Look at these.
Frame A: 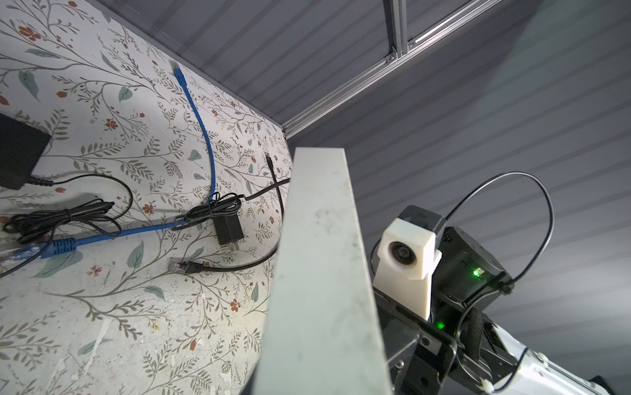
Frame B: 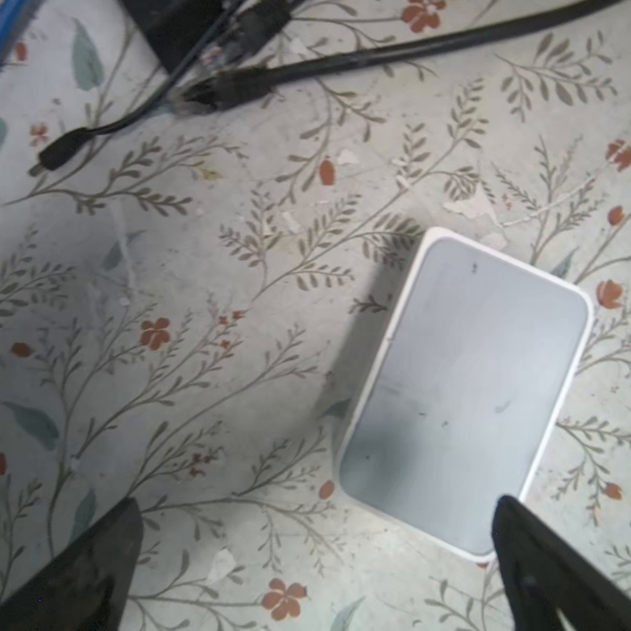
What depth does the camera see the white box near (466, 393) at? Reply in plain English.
Looking through the camera, the white box near (466, 393) is about 0.136 m away.

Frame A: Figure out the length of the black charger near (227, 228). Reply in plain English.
The true length of the black charger near (227, 228), not its pixel size, is 0.063 m.

